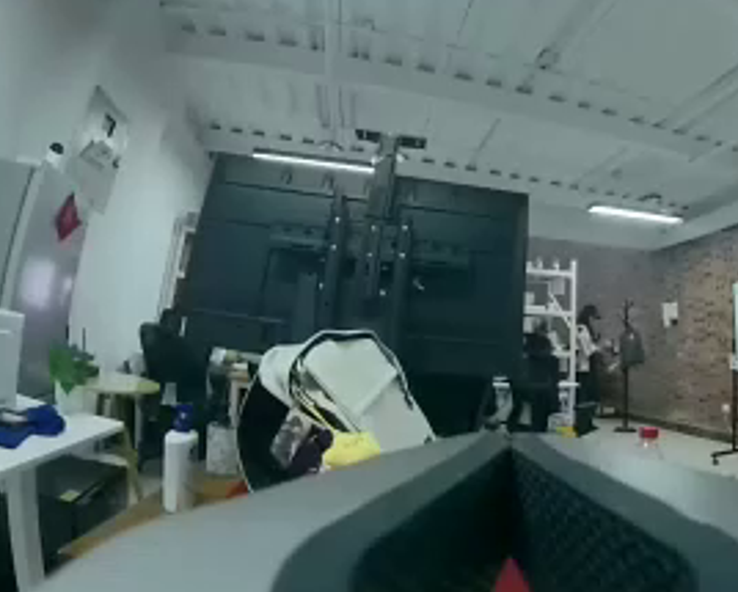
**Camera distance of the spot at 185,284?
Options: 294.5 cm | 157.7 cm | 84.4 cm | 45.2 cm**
157.7 cm

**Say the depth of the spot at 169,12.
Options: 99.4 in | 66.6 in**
99.4 in

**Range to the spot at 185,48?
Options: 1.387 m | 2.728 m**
2.728 m

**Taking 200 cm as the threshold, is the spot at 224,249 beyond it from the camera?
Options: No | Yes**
No

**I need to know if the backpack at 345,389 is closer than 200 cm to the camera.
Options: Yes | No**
Yes

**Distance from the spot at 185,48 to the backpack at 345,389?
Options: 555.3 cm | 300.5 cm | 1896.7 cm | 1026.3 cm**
300.5 cm

